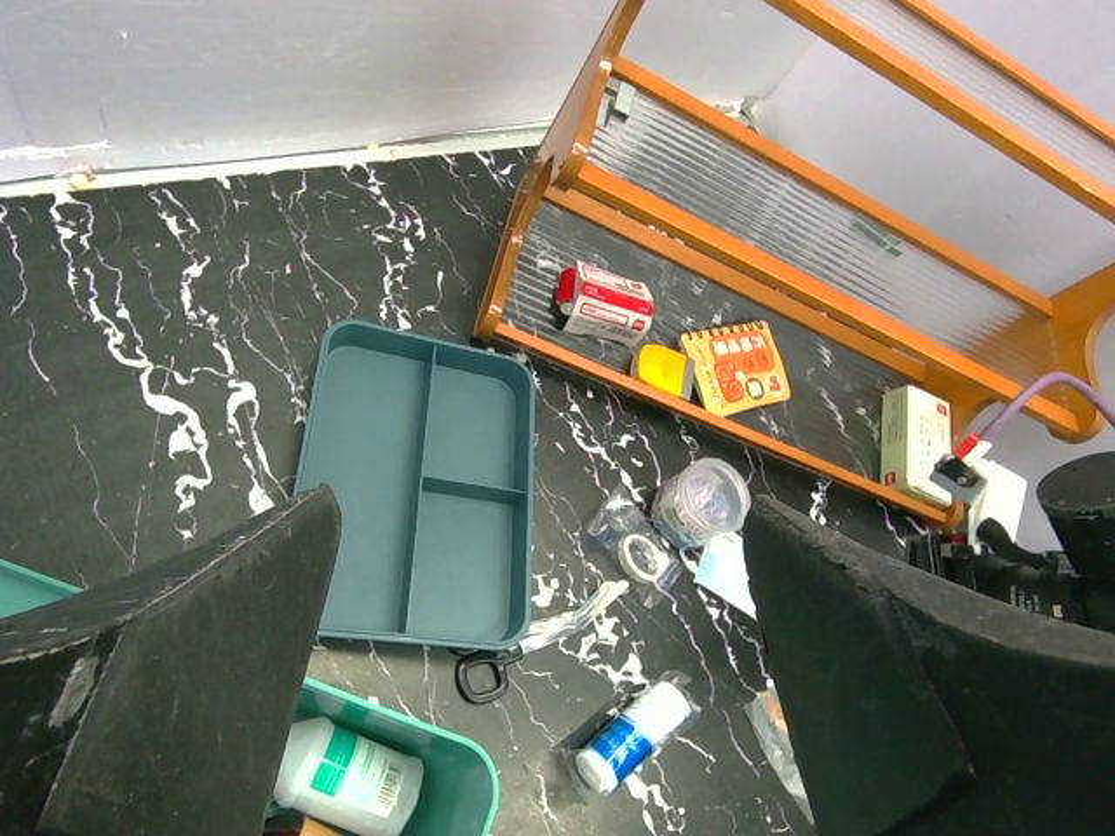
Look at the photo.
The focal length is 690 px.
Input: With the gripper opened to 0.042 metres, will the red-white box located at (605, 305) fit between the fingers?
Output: no
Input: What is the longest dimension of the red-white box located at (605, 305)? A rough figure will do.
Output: 0.08 metres
